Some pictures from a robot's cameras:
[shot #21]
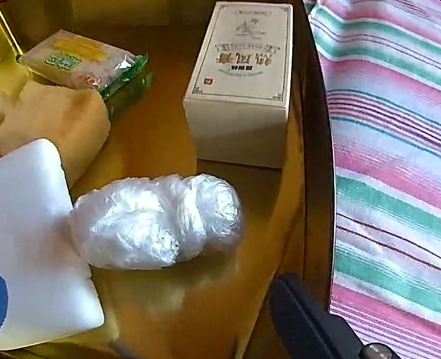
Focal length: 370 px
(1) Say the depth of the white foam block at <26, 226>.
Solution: 152 mm
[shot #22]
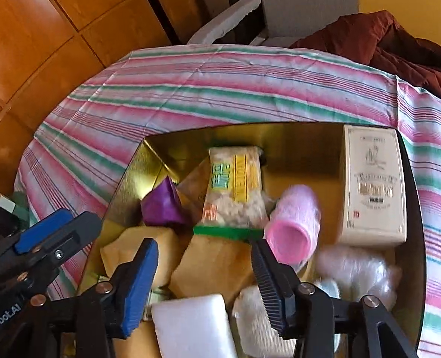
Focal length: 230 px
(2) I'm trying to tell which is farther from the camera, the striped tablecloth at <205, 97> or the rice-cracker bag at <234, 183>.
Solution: the striped tablecloth
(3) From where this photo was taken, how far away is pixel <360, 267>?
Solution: 129 mm
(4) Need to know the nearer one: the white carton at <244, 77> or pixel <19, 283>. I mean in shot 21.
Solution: pixel <19, 283>
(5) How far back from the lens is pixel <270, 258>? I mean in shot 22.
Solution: 99 mm
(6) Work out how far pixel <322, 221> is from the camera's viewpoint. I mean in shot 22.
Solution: 194 mm
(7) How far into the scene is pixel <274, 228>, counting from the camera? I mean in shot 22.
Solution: 144 mm
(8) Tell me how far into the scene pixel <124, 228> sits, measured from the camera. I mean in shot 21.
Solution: 142 mm
